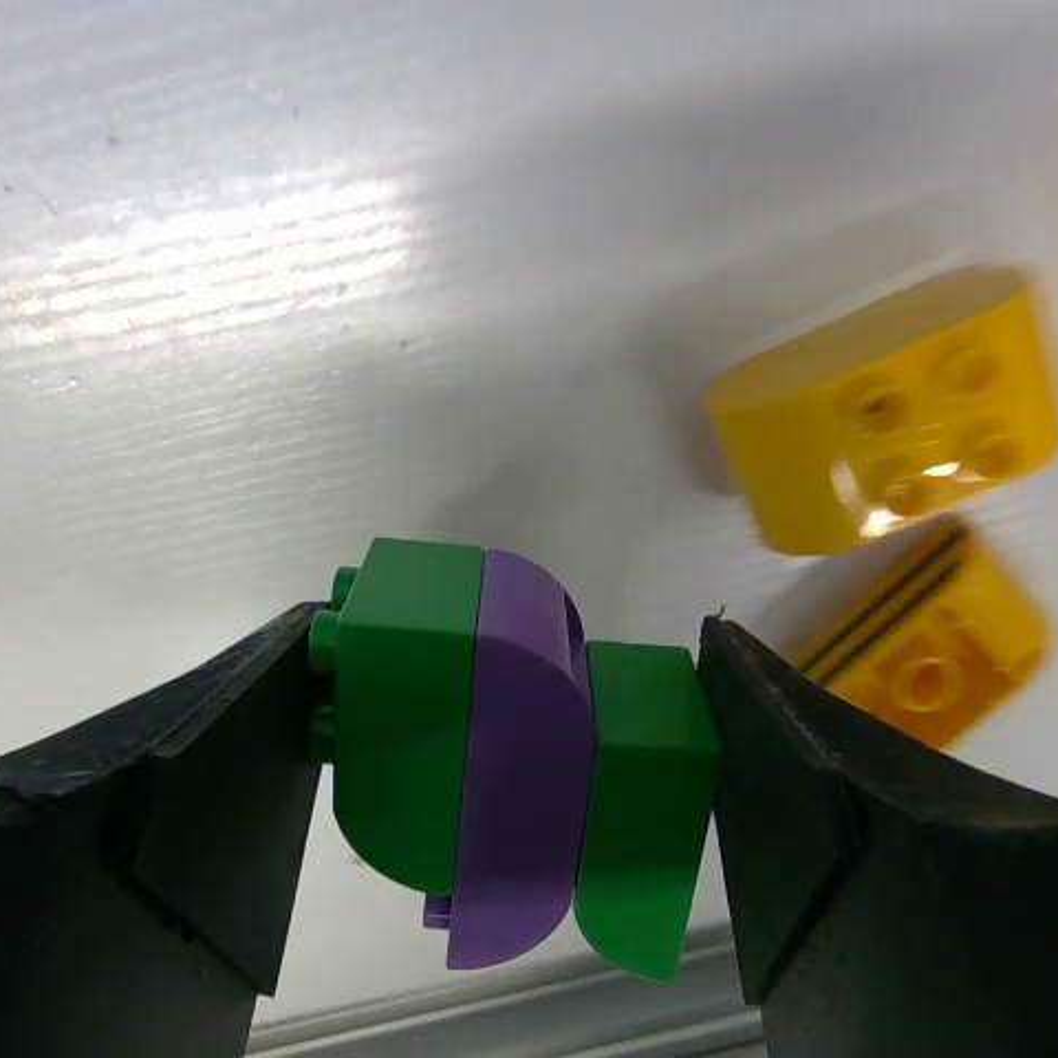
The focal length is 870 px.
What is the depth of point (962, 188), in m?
0.173
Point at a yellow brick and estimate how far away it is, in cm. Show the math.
Location: (911, 406)
Edge pixels: (738, 480), (1044, 347)
Apparent size = √((1044 - 738)² + (480 - 347)²) = 334 px
Actual size ≈ 5.7 cm
Distance from the camera = focal length · actual size / apparent size = 870 · 5.7 / 334 = 14.8 cm
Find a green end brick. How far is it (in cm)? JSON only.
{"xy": [662, 754], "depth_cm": 12.5}
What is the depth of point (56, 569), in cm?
18.7
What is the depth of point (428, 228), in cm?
16.9
